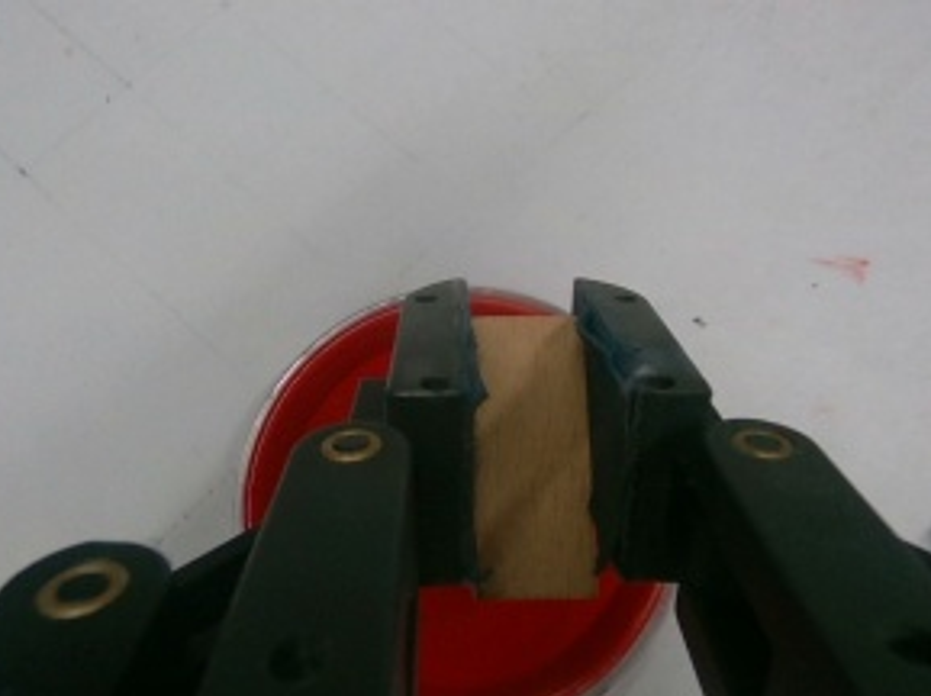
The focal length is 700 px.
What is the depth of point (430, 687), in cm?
11.6
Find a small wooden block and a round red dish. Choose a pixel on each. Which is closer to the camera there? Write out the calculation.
Small wooden block: at (533, 465), depth: about 9.6 cm
Round red dish: at (520, 655), depth: about 11.8 cm
Compare the depths: 9.6 < 11.8
Closer to the camera: small wooden block
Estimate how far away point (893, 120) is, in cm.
15.7
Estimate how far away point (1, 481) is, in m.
0.137
